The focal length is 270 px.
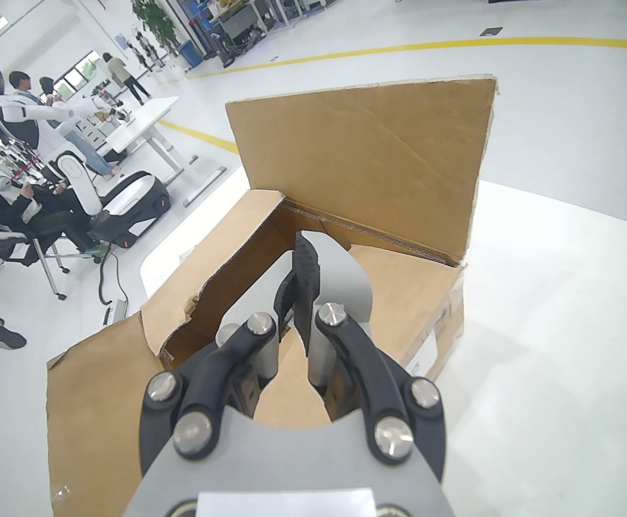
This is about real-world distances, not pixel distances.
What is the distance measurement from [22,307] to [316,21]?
16.605ft

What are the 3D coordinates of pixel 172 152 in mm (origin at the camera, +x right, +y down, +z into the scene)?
(-1082, -800, 1926)

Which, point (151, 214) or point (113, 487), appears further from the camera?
point (151, 214)

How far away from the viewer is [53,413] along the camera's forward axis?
237mm

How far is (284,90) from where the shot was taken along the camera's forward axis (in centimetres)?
262.0

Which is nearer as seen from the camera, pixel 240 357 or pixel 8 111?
pixel 240 357

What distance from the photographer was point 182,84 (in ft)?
16.000

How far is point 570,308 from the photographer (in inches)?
11.21

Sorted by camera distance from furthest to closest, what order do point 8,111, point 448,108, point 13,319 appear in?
point 13,319 → point 8,111 → point 448,108

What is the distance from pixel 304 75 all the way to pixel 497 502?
10.495 feet

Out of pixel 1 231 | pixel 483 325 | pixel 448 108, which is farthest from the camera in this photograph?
pixel 1 231

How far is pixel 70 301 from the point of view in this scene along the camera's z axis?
2.038 m

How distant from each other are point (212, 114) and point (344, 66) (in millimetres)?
1751

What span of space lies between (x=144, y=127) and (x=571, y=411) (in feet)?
7.436

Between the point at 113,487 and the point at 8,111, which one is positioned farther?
the point at 8,111

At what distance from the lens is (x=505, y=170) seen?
1.131 metres

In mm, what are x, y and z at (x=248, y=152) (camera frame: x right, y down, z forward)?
(-89, -138, 341)

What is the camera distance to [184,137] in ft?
10.375

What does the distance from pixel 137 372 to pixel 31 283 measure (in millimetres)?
3822

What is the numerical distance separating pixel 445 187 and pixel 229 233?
25.2cm

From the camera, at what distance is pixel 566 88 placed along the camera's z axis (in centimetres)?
121.9

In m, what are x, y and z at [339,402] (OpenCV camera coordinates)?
(0.007, 0.045, 0.083)

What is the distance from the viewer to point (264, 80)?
3.075 metres
